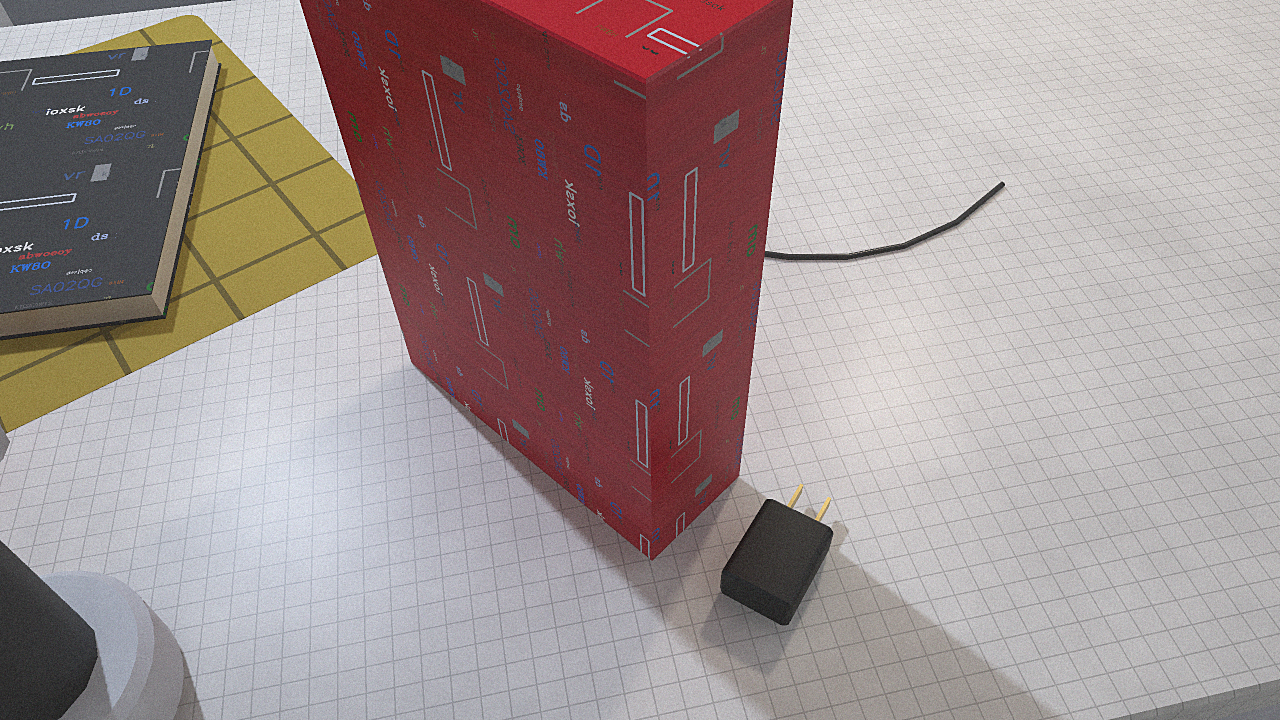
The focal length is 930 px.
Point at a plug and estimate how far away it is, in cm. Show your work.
Location: (777, 559)
Opposite edges: (747, 530), (818, 568)
Size in pixels = √((818 - 747)² + (568 - 530)²) = 81 px
True size ≈ 3.1 cm
Distance from the camera = focal length × true size / size in pixels = 930 × 3.1 / 81 = 35.6 cm
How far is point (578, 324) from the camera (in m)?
0.309
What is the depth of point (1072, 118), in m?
0.583
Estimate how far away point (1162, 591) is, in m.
0.373
